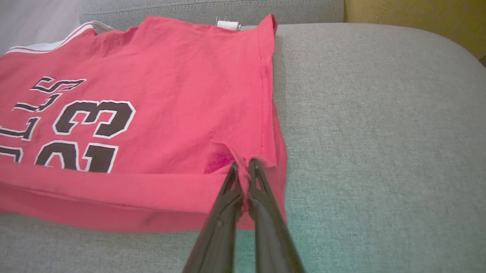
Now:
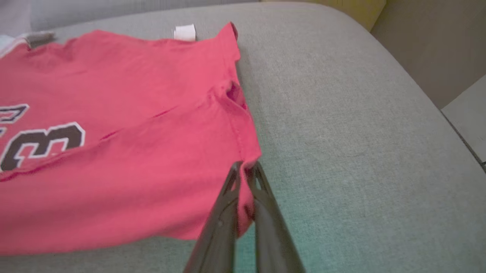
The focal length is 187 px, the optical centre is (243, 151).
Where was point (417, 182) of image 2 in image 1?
out of view
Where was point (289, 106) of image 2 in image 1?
[409, 255]
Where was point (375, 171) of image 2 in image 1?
out of view
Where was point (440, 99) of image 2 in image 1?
out of view
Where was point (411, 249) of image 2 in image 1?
out of view
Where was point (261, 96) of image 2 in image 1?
[372, 231]
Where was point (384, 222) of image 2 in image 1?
out of view
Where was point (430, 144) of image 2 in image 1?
out of view
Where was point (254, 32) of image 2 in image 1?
[361, 96]
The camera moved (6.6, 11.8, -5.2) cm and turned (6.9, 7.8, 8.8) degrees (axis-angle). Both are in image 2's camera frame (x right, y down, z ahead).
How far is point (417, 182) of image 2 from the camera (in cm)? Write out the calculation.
Same point in image 1: out of view, so can't triangulate
Depth ~ 15.7 cm
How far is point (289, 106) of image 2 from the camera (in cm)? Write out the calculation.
Same point in image 1: (409, 255)
Lens distortion: too large to triangulate
Depth ~ 18.7 cm
